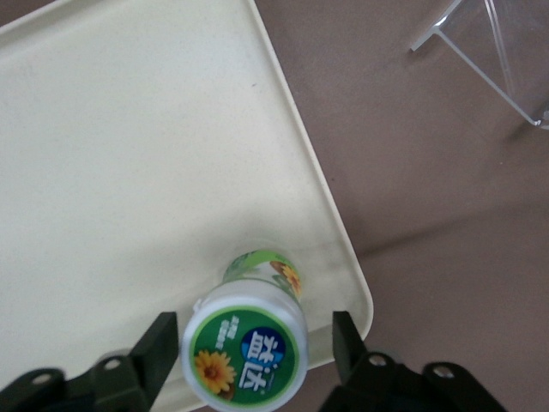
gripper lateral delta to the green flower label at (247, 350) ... 0.3 cm to the left
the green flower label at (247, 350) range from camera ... 13.5 cm
